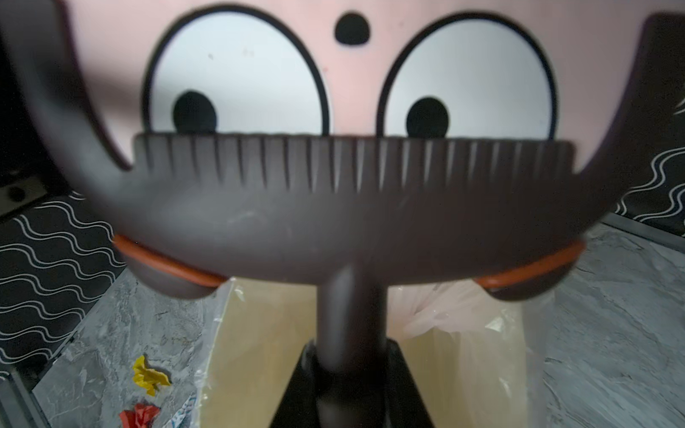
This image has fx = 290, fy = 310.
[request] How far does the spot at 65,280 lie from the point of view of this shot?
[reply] 568 mm
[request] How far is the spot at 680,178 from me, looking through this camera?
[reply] 362 mm
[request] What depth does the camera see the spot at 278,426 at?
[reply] 57 mm
